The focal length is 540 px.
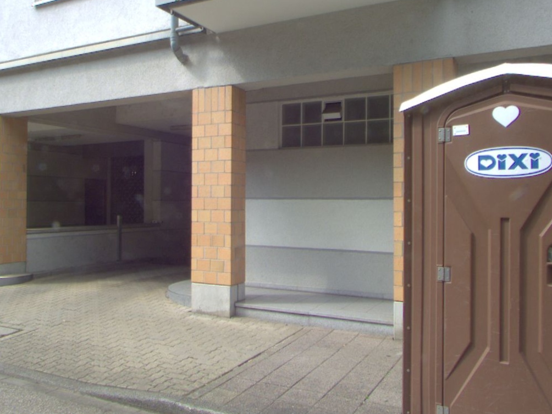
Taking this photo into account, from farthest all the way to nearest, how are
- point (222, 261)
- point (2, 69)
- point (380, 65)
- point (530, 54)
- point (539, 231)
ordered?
1. point (2, 69)
2. point (222, 261)
3. point (380, 65)
4. point (530, 54)
5. point (539, 231)

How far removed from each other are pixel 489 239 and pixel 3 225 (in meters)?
8.00

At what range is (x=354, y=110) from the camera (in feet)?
24.5

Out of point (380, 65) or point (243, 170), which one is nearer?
point (380, 65)

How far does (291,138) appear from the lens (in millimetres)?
8473

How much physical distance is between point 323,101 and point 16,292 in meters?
5.45

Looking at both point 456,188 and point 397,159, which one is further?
point 397,159

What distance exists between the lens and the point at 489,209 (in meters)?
3.17

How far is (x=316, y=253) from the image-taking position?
25.1 ft

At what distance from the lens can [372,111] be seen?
742cm

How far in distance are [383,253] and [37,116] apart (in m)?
6.45

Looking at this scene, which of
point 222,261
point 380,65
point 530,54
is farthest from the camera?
point 222,261

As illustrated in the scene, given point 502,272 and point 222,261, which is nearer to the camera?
point 502,272

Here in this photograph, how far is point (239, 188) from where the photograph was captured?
6.86 meters

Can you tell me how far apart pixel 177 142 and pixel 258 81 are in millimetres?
7122

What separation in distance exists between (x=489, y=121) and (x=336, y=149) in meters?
4.41

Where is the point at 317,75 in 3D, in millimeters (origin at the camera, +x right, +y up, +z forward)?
(463, 1460, 6231)

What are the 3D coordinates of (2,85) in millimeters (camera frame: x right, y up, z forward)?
(-4566, 1950, 8553)

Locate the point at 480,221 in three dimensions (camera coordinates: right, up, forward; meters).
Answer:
(1.15, -0.08, 3.20)

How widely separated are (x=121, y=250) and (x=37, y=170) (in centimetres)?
518

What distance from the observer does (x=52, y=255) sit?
31.9ft

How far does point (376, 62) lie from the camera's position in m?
5.92

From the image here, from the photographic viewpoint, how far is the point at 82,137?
13678mm
